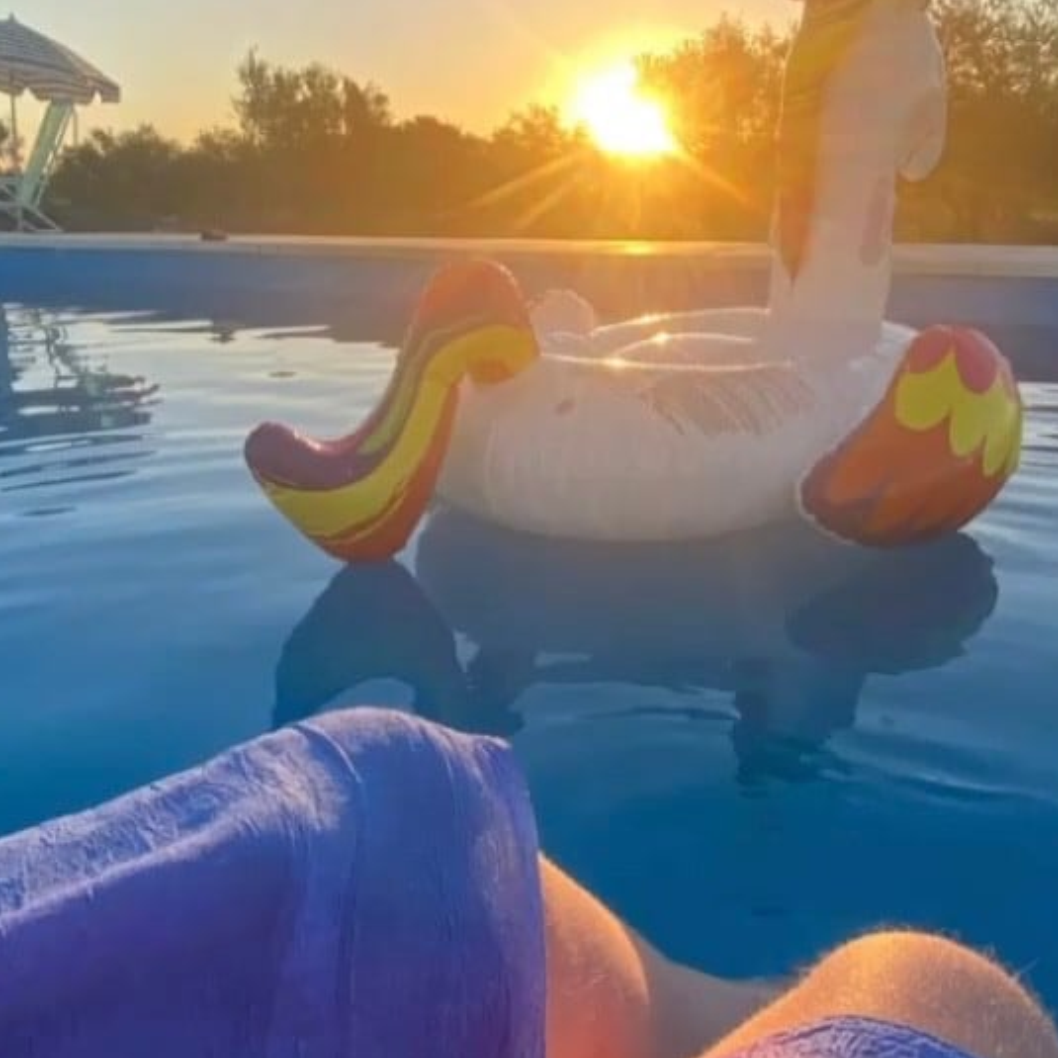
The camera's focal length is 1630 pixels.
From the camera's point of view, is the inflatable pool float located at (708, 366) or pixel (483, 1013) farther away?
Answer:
the inflatable pool float located at (708, 366)
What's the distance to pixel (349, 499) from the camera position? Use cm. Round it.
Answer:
345 centimetres
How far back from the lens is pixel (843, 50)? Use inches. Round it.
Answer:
154 inches
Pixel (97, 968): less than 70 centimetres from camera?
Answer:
no
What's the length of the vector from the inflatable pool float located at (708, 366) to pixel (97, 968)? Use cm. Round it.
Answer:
301 centimetres
